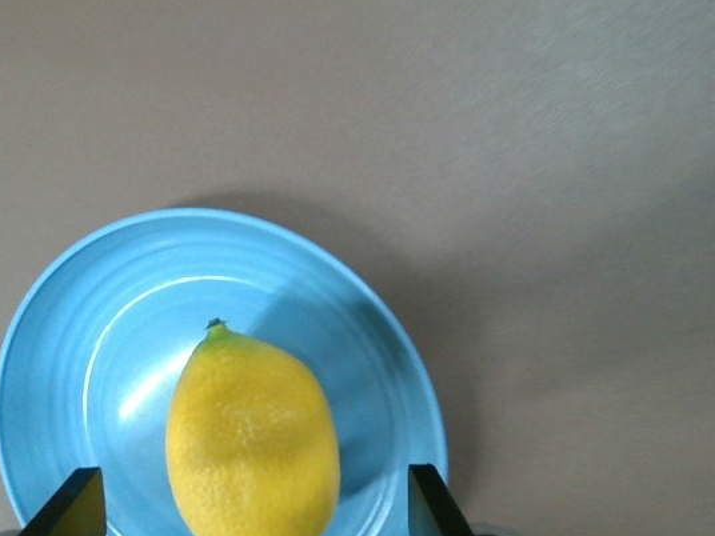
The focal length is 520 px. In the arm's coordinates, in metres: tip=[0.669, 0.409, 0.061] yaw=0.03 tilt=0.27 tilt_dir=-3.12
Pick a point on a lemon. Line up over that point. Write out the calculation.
Lemon: pixel (252, 448)
Where the gripper would land: (257, 472)
Gap right in the image ≈ -0.001 m
Gap up in the image ≈ 0.008 m
Image right, in the arm's axes = (cos(yaw), sin(yaw)) = (cos(0.03), sin(0.03)) = (1.000, 0.030)
Image up, in the arm's axes = (-sin(yaw), cos(yaw)) = (-0.030, 1.000)
Move = gap right * image right + gap up * image up = -0.001 * (1.000, 0.030) + 0.008 * (-0.030, 1.000) = (-0.001, 0.008) m
New position = tip + move = (0.669, 0.409) + (-0.001, 0.008) = (0.668, 0.417) m
Distance to move = sqrt((-0.001)^2 + 0.008^2) = 0.008 m
Lined up before moving (within 0.02 m)? 0.008 < 0.02, so yes
